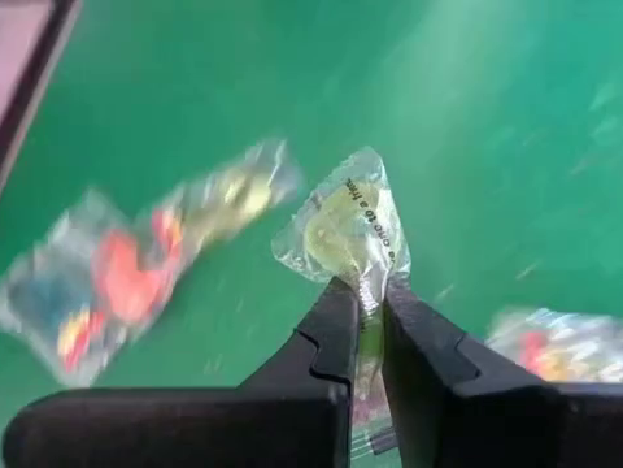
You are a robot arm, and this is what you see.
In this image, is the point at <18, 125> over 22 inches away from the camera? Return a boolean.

false

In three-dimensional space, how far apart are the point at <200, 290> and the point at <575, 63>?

The distance is about 7.6 inches.

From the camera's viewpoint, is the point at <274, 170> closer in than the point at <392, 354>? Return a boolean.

false

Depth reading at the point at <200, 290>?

I'd estimate 7.5 inches.

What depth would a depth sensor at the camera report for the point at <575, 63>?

Looks like 7.0 inches.

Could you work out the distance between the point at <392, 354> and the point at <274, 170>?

Best guess: 5.2 inches.

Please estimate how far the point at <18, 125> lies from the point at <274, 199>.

Estimated: 6.9 inches.

